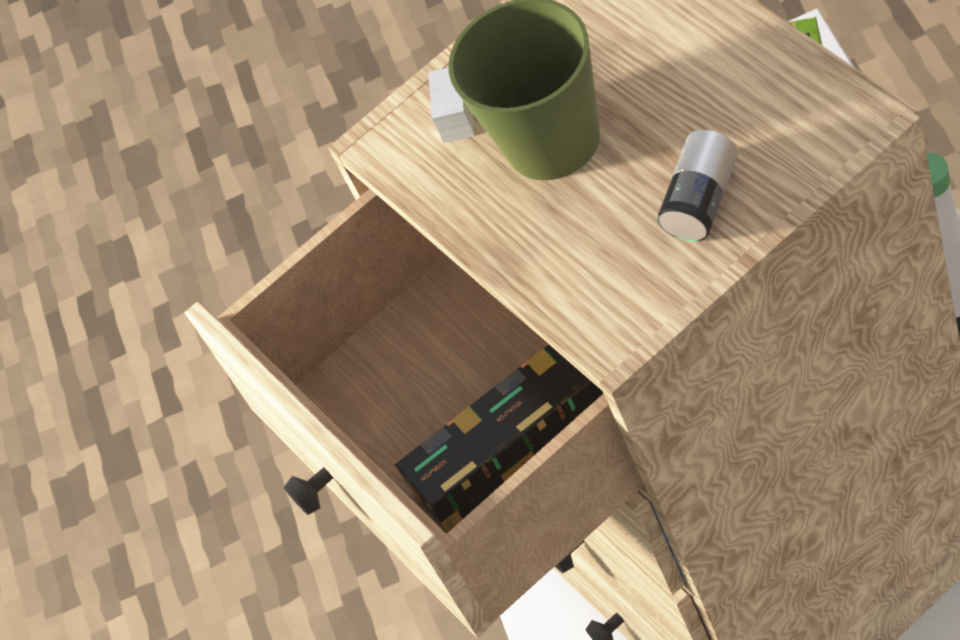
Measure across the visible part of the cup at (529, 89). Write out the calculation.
Physical span ≈ 8.1 cm
Edge pixels: (461, 98), (593, 82)
Span in pixels = √((593 − 461)² + (98 − 82)²) = 133 px
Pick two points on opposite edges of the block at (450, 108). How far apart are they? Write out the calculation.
Physical span ≈ 4.7 cm
Edge pixels: (441, 69), (457, 139)
Span in pixels = √((457 − 441)² + (139 − 69)²) = 72 px
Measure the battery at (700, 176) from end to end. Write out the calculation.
Physical span ≈ 6.8 cm
Edge pixels: (678, 237), (717, 133)
Span in pixels = √((717 − 678)² + (237 − 133)²) = 111 px
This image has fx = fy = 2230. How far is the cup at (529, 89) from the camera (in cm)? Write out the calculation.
Depth = focal length × physical span / span in pixels = 2230 × 8.1 / 133 = 135.8 cm
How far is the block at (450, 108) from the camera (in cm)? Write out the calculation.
Depth = focal length × physical span / span in pixels = 2230 × 4.7 / 72 = 145.6 cm
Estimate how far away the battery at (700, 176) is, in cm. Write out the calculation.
Depth = focal length × physical span / span in pixels = 2230 × 6.8 / 111 = 136.6 cm
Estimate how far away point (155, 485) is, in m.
3.199
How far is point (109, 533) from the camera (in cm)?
317.6
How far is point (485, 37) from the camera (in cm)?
139.7
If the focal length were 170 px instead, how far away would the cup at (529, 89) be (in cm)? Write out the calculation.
Depth = focal length × physical span / span in pixels = 170 × 8.1 / 133 = 10.4 cm
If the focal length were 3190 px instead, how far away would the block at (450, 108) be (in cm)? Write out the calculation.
Depth = focal length × physical span / span in pixels = 3190 × 4.7 / 72 = 208.2 cm
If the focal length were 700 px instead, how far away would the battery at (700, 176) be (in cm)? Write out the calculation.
Depth = focal length × physical span / span in pixels = 700 × 6.8 / 111 = 42.9 cm
